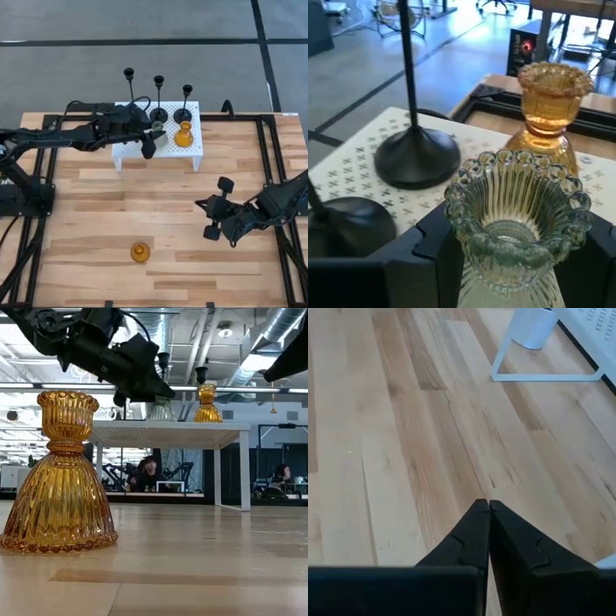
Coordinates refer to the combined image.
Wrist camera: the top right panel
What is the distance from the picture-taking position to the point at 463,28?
409.2cm

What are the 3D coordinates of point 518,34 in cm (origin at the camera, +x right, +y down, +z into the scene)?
(48.4, -102.4, 235.1)

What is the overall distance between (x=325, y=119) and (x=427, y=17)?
2899 millimetres

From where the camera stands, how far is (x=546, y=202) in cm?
8.6

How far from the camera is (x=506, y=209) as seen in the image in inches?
3.77

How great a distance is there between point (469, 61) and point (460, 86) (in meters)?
0.603

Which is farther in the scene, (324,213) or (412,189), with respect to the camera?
(412,189)

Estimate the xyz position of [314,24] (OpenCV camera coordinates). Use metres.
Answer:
(-1.648, -1.454, 3.214)

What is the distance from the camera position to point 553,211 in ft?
0.284

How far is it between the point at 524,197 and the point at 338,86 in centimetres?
290.6

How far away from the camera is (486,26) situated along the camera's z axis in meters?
4.188

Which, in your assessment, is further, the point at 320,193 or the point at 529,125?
the point at 320,193

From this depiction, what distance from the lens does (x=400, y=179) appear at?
8.27 inches

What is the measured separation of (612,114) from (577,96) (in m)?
0.491

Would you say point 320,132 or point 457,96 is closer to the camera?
point 320,132

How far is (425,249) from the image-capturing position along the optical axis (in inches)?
2.45

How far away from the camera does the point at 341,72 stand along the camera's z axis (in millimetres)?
2918

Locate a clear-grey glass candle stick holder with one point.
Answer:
(518, 215)
